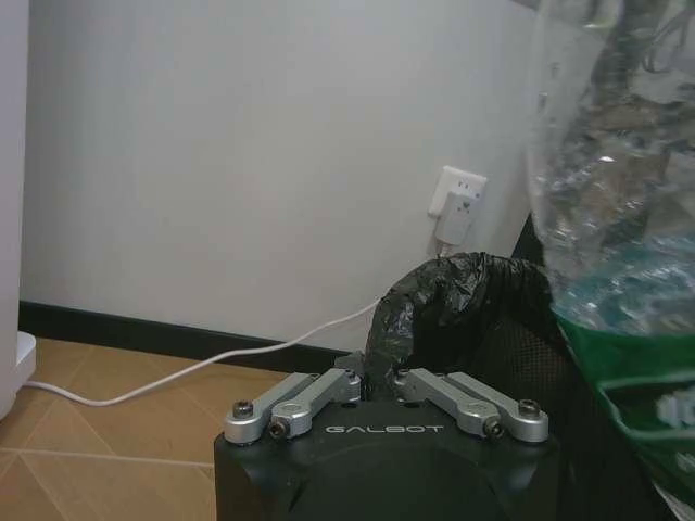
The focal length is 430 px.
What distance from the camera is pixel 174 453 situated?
562mm

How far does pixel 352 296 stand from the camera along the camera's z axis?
769 mm

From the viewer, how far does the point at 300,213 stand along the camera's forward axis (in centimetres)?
69.9

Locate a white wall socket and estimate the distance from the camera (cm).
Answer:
(464,181), 71.6 cm

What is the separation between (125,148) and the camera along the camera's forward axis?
61.9 cm

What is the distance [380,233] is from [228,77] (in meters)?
0.336

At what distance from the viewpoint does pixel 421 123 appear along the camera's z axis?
678mm

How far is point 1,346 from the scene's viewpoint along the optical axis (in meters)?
0.457

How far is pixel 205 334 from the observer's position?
2.438 ft

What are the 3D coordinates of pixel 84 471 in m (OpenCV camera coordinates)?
(-0.314, 0.242, 0.502)

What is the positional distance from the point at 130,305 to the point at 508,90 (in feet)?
2.328

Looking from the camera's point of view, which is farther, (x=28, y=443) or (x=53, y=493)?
(x=28, y=443)

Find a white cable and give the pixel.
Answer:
(189,370)

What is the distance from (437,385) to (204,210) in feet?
1.920

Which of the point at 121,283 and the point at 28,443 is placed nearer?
the point at 28,443

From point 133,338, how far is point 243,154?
1.195 feet

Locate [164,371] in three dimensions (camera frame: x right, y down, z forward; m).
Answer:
(-0.305, 0.173, 0.704)

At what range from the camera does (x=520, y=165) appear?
725 millimetres

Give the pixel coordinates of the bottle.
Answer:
(624, 207)

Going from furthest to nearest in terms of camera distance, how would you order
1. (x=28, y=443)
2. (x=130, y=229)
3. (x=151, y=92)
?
(x=130, y=229) > (x=151, y=92) > (x=28, y=443)
